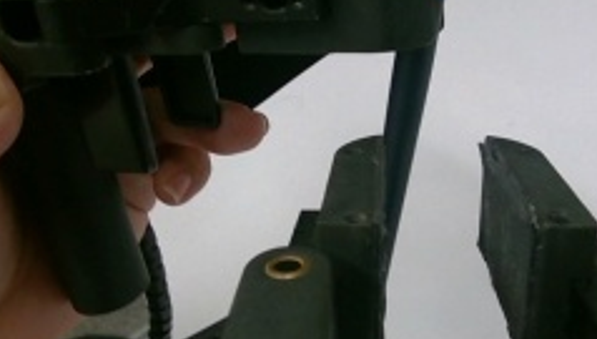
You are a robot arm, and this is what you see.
> Which is the more faraway one, the spot at (442, 224) or the spot at (46, 204)?
spot at (442, 224)
> Is the spot at (73, 239) farther from the camera than the spot at (199, 28), or is it the other way around?
spot at (73, 239)
> The spot at (264, 305) is it farther from camera than the spot at (432, 204)? Write 1 for yes and 0 for no.
0
> How much is the distance from the spot at (442, 224) to the spot at (432, 204)? Report lengths in centimetres. A rough figure will do.
2
> Is the spot at (56, 224) at less than 40 cm from the camera? Write 1 for yes and 0 for no.
1
> So how far is the spot at (73, 239) from the spot at (264, 305)? Report lengths in centimetres. A rough figure will do.
12
